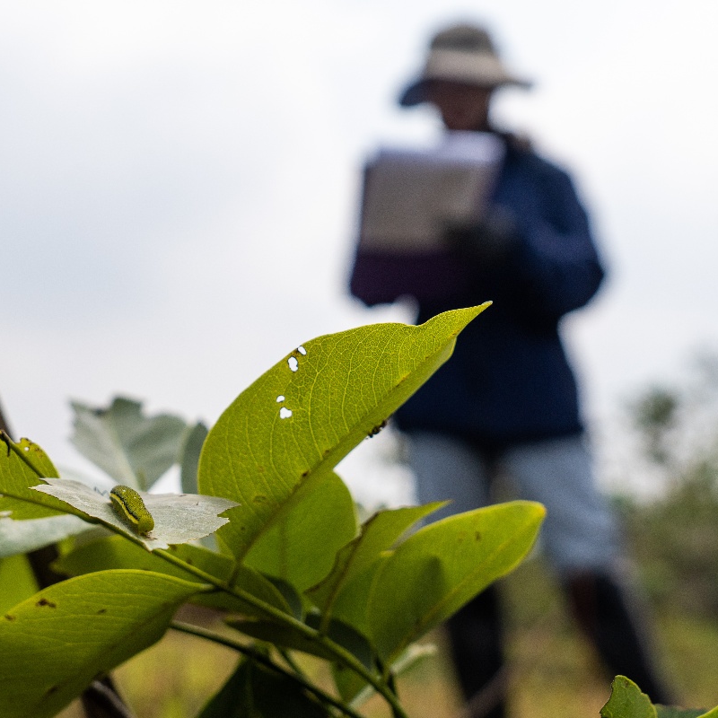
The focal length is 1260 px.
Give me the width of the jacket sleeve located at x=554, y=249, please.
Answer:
Roughly 0.18 m.
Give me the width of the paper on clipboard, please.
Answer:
About 0.23 m, judging by the image.
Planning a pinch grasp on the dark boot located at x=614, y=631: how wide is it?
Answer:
Somewhere near 0.10 m.
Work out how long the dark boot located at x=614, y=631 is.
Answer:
Approximately 0.34 m.
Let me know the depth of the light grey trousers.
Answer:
2.72 m, roughly.
